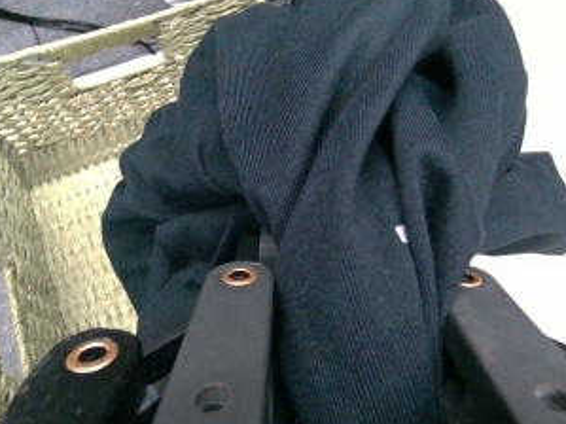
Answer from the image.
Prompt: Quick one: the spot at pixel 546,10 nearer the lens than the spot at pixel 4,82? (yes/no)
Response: no

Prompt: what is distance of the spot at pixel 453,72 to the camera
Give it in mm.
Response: ~85 millimetres

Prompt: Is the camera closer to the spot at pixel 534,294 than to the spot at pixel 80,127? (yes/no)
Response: yes

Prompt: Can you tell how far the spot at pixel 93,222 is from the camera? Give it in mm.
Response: ~386 millimetres

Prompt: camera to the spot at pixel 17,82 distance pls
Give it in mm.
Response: ~341 millimetres

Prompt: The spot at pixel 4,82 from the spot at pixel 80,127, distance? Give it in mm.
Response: ~81 millimetres

